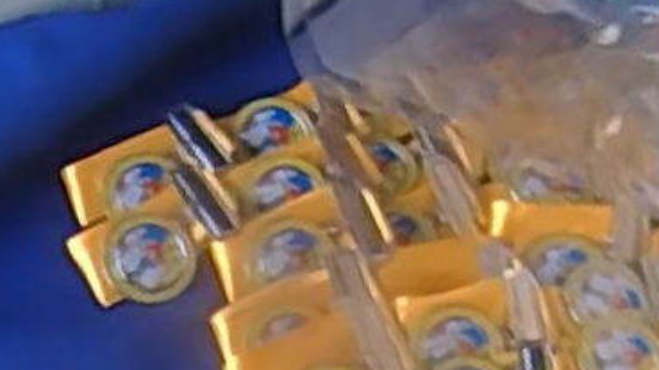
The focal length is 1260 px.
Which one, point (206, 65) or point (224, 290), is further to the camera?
point (206, 65)

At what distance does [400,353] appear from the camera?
49.8cm

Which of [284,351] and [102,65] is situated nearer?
[284,351]

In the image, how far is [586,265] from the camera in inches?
21.08

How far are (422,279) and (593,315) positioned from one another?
0.071 metres

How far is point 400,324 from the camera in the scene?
1.658 feet

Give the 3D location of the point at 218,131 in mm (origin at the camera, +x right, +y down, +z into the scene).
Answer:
(-48, -23, 548)

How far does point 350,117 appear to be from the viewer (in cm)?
56.3

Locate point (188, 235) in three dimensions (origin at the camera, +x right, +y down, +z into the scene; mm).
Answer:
(-59, 21, 525)

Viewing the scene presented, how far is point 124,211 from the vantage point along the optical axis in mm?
528

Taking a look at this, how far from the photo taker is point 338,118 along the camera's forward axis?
1.848 feet

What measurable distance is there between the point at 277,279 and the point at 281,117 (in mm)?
86

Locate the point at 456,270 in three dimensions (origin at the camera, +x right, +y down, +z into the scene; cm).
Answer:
(5.2, 3.5, 52.2)

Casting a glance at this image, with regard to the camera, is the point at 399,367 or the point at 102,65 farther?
the point at 102,65

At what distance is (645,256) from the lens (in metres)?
0.543

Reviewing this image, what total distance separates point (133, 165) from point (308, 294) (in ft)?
0.326

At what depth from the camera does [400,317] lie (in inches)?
19.93

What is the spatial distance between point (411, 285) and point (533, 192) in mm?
80

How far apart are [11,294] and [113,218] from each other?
0.174 feet

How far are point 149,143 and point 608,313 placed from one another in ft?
0.680

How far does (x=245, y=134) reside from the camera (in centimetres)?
56.2
